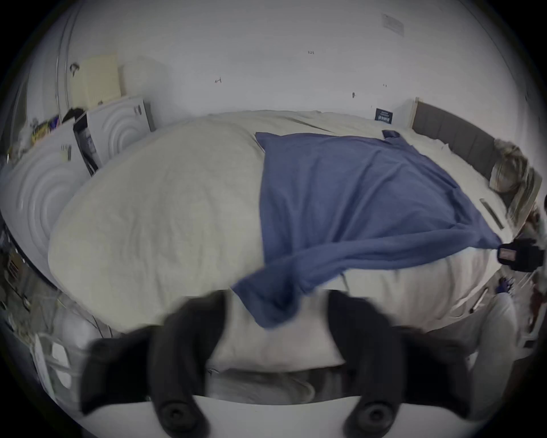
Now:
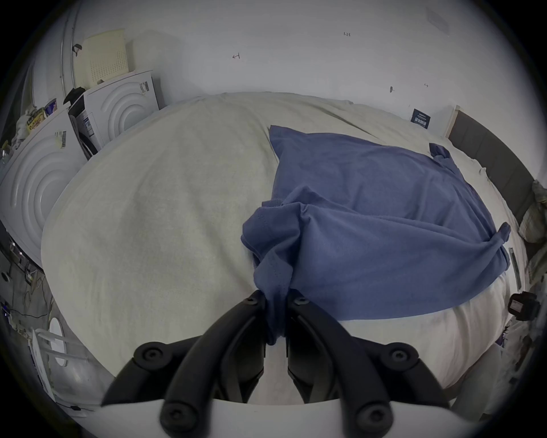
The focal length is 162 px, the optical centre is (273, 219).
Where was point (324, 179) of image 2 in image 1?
[294, 156]
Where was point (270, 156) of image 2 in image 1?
[258, 150]
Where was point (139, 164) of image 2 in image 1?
[158, 163]
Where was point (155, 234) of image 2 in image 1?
[189, 192]
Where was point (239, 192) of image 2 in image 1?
[243, 167]
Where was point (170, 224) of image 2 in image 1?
[200, 186]
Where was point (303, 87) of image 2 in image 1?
[277, 104]
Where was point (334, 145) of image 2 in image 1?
[301, 140]
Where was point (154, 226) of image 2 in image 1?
[187, 189]
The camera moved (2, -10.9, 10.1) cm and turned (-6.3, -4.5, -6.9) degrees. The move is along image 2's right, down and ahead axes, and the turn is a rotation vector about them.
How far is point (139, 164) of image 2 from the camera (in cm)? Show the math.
Same point in image 1: (158, 163)
Lens distortion: too large to triangulate
Depth by eye ~ 25.2 cm
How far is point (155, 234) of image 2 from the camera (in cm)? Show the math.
Same point in image 1: (189, 192)
Lens distortion: too large to triangulate
Depth by eye ~ 15.5 cm
